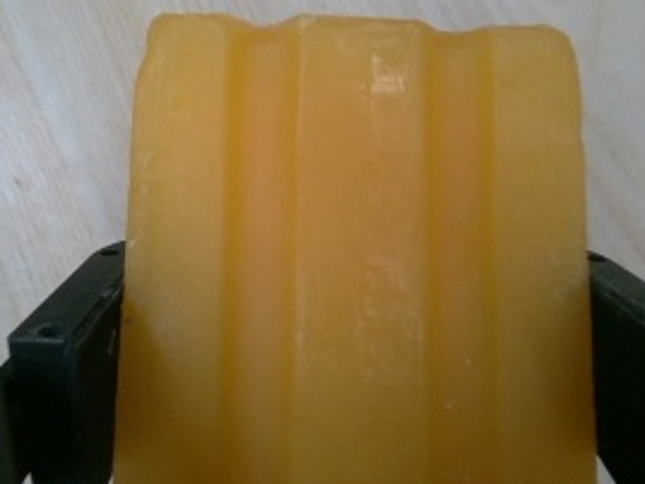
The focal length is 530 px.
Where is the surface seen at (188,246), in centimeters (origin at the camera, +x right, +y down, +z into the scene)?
(-1.9, 0.1, 7.3)

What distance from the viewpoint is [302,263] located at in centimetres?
7.3

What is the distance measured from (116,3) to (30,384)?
0.10 m

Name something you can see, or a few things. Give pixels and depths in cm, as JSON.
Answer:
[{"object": "orange block", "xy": [354, 266], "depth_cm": 7.3}]

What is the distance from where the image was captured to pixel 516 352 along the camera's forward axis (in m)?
0.08

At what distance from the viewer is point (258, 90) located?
76 mm

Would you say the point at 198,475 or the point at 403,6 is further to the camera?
the point at 403,6

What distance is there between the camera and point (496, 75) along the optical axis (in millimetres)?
79

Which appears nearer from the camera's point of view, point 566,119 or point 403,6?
point 566,119

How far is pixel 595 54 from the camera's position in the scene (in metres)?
0.13

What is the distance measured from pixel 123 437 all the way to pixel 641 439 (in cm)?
6.9

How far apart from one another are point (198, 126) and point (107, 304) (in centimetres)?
2.8

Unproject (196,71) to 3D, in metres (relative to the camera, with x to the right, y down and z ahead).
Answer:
(-0.019, -0.025, 0.076)

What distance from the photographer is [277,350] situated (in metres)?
0.07

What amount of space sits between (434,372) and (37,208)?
0.309 feet

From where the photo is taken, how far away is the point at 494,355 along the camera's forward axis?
0.08m

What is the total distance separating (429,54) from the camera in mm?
78
